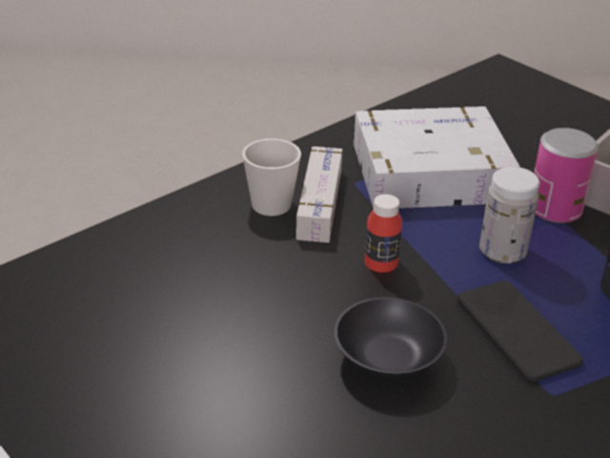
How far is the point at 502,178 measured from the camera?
1119 mm

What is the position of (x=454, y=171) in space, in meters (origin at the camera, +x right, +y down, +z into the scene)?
(0.202, -0.078, 1.237)

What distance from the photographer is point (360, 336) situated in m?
1.04

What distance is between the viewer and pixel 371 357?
3.334 ft

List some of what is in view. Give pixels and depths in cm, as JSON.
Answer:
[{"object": "bottle", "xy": [383, 235], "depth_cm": 111.4}, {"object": "phone", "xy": [519, 331], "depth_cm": 105.0}]

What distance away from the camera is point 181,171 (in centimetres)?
291.8

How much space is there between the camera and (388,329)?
105.1cm

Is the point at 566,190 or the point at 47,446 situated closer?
the point at 47,446

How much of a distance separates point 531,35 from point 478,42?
0.645ft

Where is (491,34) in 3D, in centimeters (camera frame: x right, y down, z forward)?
(70.9, -73.8, 347.9)

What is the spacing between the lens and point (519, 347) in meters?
1.03

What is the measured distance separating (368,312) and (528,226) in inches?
9.51

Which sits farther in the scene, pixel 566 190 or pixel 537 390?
pixel 566 190

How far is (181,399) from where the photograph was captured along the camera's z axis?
96.4 cm

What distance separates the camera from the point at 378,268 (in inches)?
45.06

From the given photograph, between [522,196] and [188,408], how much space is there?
0.47 meters

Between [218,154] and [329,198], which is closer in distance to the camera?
[329,198]

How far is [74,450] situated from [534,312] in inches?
21.28
